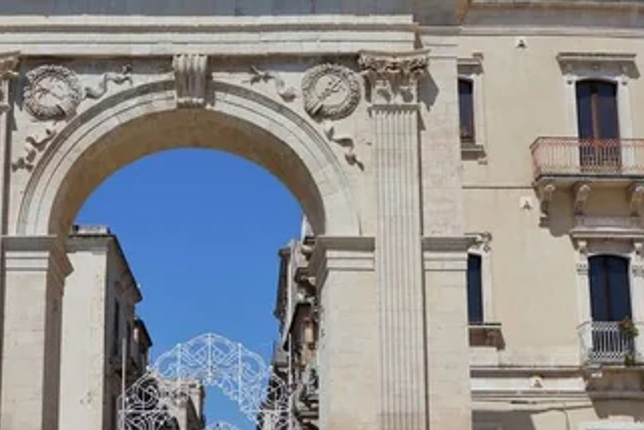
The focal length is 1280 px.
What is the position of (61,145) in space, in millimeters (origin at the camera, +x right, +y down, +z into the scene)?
(-4250, -1132, 20621)

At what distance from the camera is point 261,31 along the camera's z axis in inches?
831

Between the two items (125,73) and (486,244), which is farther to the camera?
(486,244)

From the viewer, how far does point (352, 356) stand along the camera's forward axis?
20.2m

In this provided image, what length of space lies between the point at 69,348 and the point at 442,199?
25330 mm

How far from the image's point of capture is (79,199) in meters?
22.2

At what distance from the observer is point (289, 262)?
171ft

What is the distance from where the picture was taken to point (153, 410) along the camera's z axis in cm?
4089

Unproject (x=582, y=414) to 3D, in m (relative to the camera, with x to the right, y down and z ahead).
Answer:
(5.43, 4.17, 27.16)

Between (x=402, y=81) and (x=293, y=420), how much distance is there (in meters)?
20.9

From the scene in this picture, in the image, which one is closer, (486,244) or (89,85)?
(89,85)

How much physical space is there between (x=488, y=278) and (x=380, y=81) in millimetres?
8166

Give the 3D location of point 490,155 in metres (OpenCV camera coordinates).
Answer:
(3.68, -1.30, 28.45)

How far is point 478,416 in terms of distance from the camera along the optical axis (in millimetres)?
26989

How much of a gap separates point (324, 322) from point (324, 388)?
1.11m

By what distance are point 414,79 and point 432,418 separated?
5.48 meters

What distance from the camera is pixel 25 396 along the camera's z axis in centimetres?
1983

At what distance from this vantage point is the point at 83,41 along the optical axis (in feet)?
68.4

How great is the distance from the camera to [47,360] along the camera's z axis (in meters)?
20.3

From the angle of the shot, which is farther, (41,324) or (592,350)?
(592,350)

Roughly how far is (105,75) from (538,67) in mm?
11583
